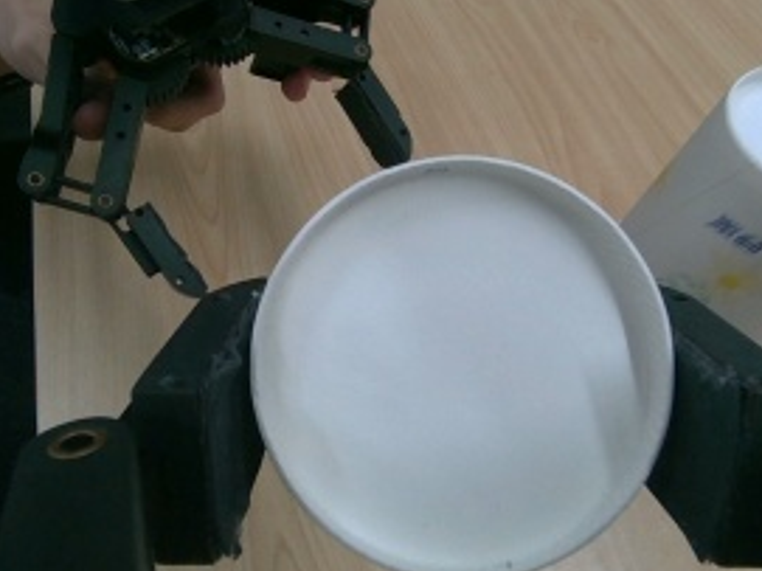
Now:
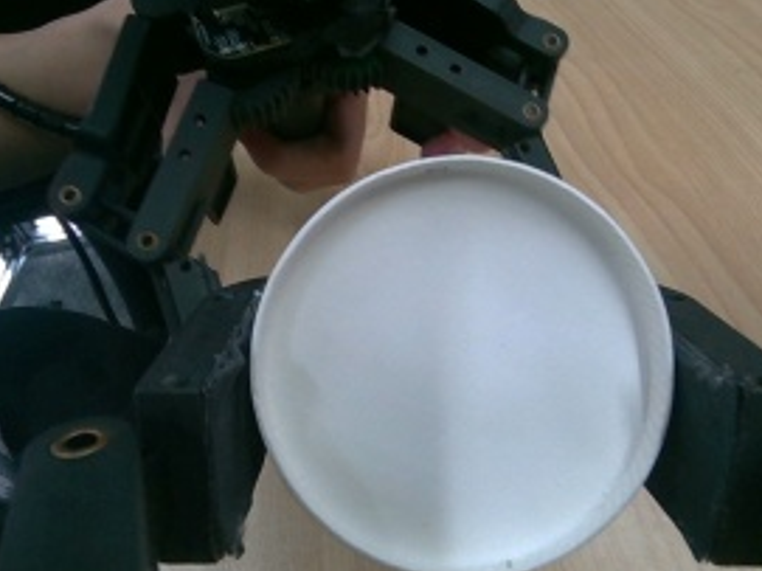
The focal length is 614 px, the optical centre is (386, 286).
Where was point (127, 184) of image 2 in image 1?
moved
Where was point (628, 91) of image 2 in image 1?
[406, 90]
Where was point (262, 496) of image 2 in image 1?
hidden
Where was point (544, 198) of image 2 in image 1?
moved
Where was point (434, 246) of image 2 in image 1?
moved
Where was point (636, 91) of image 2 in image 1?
[412, 90]
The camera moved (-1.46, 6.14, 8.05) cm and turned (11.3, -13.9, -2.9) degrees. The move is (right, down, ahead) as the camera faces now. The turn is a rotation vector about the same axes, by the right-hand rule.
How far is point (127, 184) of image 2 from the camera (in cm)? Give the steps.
Match in image 1: it moved, so can't triangulate
Depth by eye ≈ 15.9 cm
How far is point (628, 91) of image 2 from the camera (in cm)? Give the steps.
Match in image 1: (406, 90)
Lens distortion: small
With the camera's turn undone = (406, 90) rotated by (-11.3, 13.9, 2.9) degrees = (563, 218)
Shift in y = 218 - 91 = 127 px
Pixels from centre = 218 - 286 = -68 px
Depth = (focal length × move down - pixels from centre × move ahead) / shift = (614 × 6.14 - (-68) × 8.05) / 127 = (3769.96 - (-547.4)) / 127 = 4317.36 / 127 = 34.0 cm
